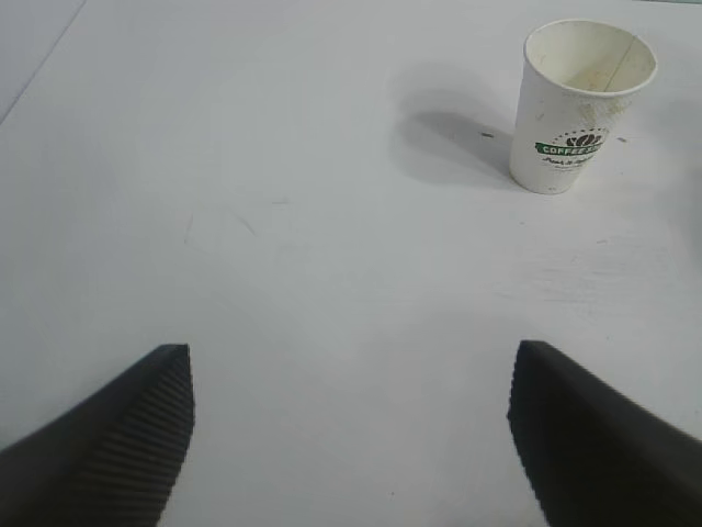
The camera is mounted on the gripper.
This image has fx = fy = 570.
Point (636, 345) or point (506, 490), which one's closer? Point (506, 490).
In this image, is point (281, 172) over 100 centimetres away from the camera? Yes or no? No.
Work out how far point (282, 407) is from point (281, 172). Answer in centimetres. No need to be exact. 21 centimetres.
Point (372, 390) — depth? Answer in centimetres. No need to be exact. 36 centimetres.
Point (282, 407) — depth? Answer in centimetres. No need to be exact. 35 centimetres.
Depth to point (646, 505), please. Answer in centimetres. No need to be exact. 7 centimetres.
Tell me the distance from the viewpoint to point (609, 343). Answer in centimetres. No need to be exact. 38 centimetres.
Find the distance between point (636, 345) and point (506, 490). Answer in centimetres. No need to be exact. 14 centimetres.
